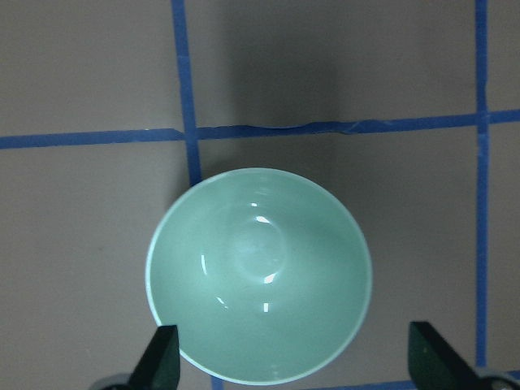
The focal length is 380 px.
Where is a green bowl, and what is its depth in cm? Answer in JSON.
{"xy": [258, 266], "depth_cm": 30.7}
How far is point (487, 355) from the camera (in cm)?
34.2
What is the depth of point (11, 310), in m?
0.31
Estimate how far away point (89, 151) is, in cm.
29.6
